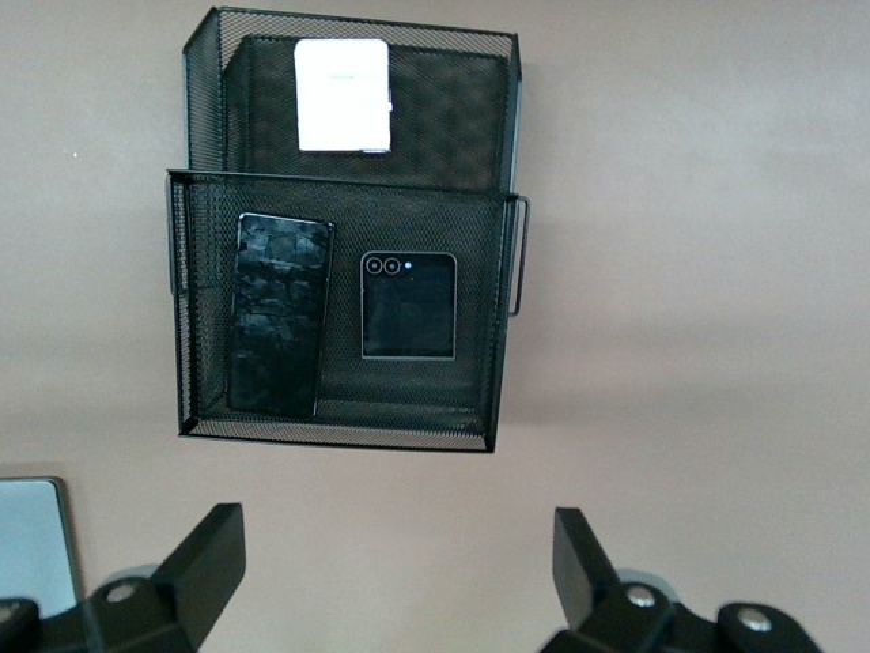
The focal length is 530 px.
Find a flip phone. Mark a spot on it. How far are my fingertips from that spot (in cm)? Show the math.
Where the fingertips would meet: at (403, 520), depth ≈ 16.4 cm
Flip phone: at (408, 305), depth ≈ 39.2 cm
Ahead = object depth - fingertip depth = 39.2 - 16.4 = 22.8 cm
Right of the fingertips ≈ -1.2 cm
Down from the fingertips ≈ -7.7 cm
Distance = √(ahead² + right² + down²) = √(22.8² + (-1.2)² + (-7.7)²) = 24.1 cm
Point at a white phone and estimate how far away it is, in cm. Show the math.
Position in the image: (343, 95)
Edge pixels: (297, 96), (389, 96)
Size in pixels = 389 - 297 = 92 px
Actual size ≈ 7.5 cm
Depth = focal length · actual size / size in pixels = 530 · 7.5 / 92 = 43.2 cm
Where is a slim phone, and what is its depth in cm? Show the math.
Position in the image: (282, 314)
Edge pixels: (270, 416), (286, 218)
Size in pixels = √((286 - 270)² + (416 - 218)²) = 199 px
Actual size ≈ 15.5 cm
Depth = focal length · actual size / size in pixels = 530 · 15.5 / 199 = 41.3 cm
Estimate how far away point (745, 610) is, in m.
0.099
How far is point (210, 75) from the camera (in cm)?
41.3
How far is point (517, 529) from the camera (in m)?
0.596
